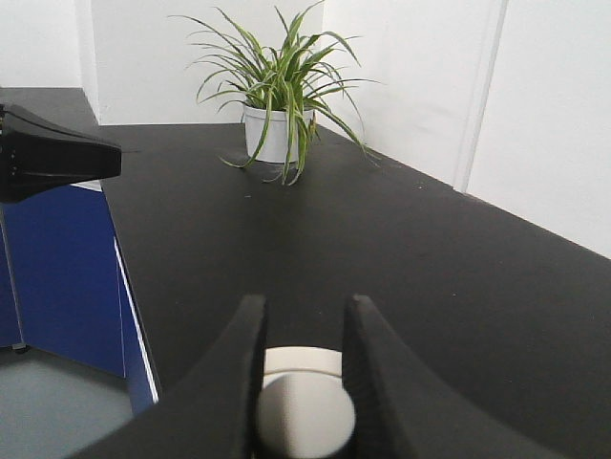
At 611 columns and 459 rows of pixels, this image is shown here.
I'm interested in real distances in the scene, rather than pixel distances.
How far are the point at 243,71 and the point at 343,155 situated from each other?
34.0 cm

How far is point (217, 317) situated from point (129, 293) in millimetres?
152

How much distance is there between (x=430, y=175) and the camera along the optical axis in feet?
3.840

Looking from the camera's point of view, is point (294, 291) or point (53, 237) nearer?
point (294, 291)

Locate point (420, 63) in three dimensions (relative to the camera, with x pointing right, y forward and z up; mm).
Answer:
(286, 1162, 368)

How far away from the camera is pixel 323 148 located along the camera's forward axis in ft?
4.367

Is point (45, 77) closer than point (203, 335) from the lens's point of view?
No

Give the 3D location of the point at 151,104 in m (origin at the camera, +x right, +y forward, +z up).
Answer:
(-0.459, 1.421, 0.326)

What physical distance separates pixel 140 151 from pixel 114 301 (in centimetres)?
43.8

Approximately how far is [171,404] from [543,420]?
475 millimetres

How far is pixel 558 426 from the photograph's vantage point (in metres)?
0.443

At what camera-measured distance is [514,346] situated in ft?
1.808

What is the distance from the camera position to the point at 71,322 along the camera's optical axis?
4.620ft

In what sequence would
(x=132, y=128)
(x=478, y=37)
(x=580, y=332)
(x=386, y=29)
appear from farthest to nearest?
1. (x=132, y=128)
2. (x=386, y=29)
3. (x=478, y=37)
4. (x=580, y=332)

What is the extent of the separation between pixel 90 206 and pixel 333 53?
852 mm

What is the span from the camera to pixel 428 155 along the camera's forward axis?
1.173 meters

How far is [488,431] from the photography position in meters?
0.072

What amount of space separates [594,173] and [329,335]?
0.569 metres

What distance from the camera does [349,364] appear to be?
106 millimetres

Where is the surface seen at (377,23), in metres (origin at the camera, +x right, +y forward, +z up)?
(0.201, 1.296, 0.520)

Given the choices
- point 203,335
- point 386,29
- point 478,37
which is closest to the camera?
point 203,335

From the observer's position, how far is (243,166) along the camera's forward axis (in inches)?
43.51

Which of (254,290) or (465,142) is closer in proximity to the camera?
(254,290)
